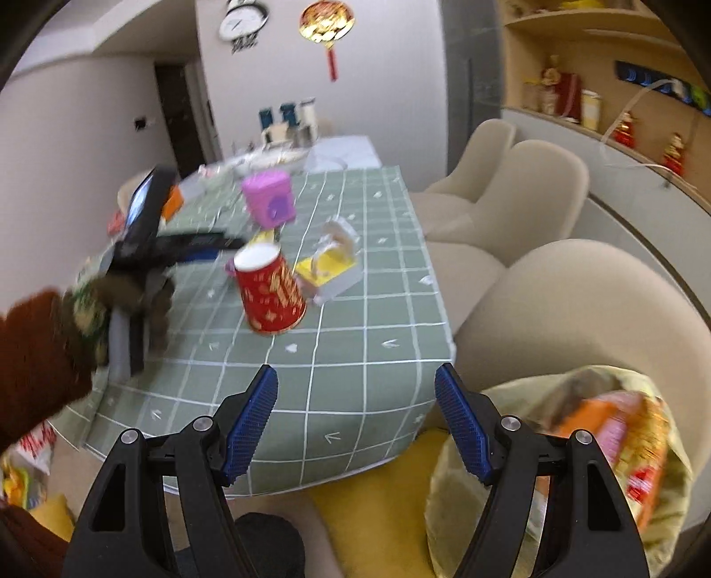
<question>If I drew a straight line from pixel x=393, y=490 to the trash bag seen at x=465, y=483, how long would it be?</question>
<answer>approx. 20.5 centimeters</answer>
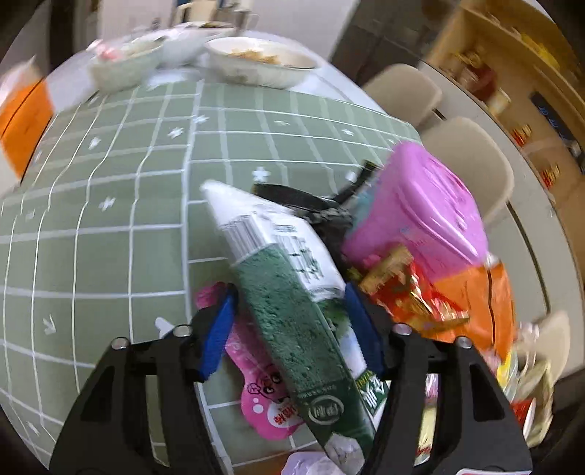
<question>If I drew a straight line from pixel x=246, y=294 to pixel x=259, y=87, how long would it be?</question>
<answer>approx. 27.9 centimeters</answer>
